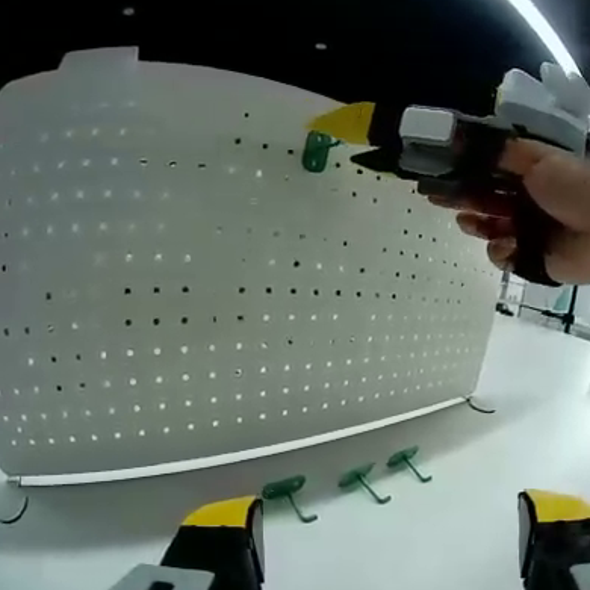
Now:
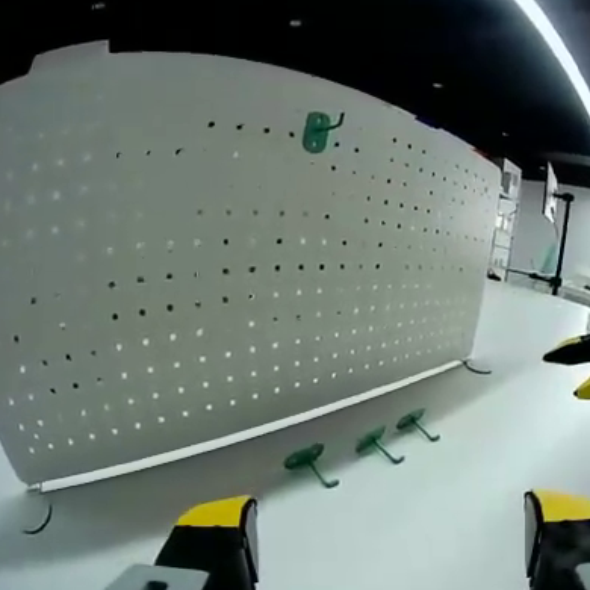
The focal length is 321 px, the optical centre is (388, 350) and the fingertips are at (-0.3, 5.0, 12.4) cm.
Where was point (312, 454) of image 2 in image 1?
[292, 486]
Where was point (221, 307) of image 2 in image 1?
[236, 325]
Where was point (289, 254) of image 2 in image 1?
[306, 278]
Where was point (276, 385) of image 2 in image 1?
[284, 407]
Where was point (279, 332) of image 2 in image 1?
[291, 354]
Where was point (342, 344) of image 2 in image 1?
[353, 371]
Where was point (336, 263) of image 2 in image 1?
[352, 291]
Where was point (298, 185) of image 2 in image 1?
[317, 208]
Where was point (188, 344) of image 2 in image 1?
[197, 358]
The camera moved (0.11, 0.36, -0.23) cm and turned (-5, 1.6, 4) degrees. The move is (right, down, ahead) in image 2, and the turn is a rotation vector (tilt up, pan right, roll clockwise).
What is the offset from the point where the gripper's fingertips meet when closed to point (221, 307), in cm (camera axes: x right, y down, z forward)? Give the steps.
Same point in image 1: (236, 325)
Lens distortion: too large to triangulate
Estimated depth ~ 25.6 cm
Right of the camera ~ -14.8 cm
Down from the camera ~ -3.8 cm
From the fingertips = (right, down, depth) - fingertips = (-14.8, -3.8, 25.6) - (-0.3, 5.0, 12.4) = (-14.5, -8.8, 13.2) cm
Between the fingers? no
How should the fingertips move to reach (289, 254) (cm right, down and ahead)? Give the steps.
Same point in image 1: (306, 278)
Lens distortion: small
Corrected for the turn = (306, 278) rotated by (5, -1.6, -4) degrees = (288, 254)
Disparity in x = 288 - 289 = -1 px, too small to triangulate
Estimated depth ~ 28.6 cm
Right of the camera ~ -9.4 cm
Down from the camera ~ -9.1 cm
From the fingertips = (right, down, depth) - fingertips = (-9.4, -9.1, 28.6) - (-0.3, 5.0, 12.4) = (-9.1, -14.1, 16.2) cm
Between the fingers? no
